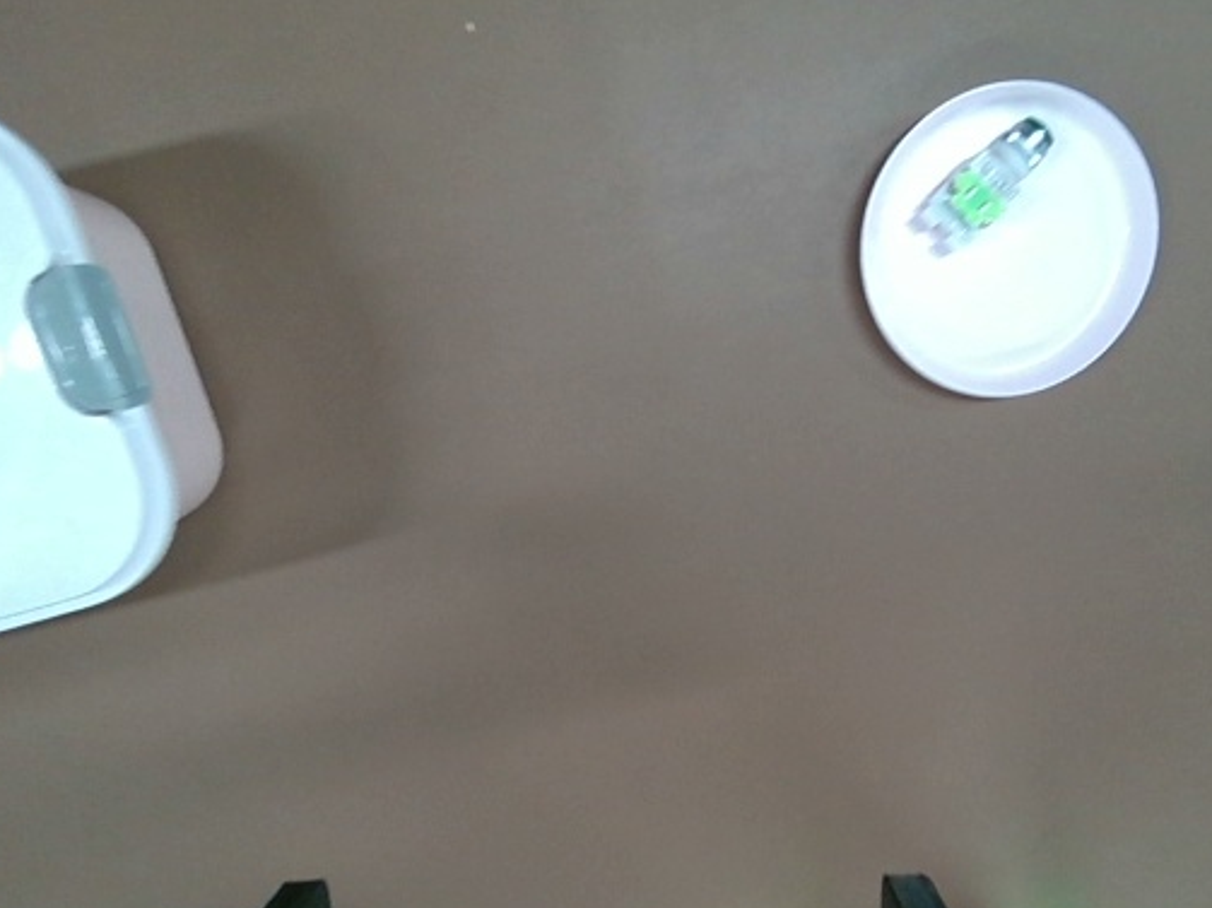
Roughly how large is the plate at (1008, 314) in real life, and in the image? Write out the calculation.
True size ≈ 18.7 cm
Opposite edges: (896, 352), (1123, 125)
Size in the image = √((1123 - 896)² + (352 - 125)²) = 321 px
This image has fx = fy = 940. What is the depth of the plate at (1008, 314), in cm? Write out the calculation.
Depth = focal length × true size / size in the image = 940 × 18.7 / 321 = 54.8 cm
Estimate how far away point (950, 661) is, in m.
0.651
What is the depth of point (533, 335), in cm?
58.6
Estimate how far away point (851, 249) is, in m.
0.582
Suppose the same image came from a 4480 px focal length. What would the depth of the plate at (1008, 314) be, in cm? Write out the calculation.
Depth = focal length × true size / size in the image = 4480 × 18.7 / 321 = 261.0 cm
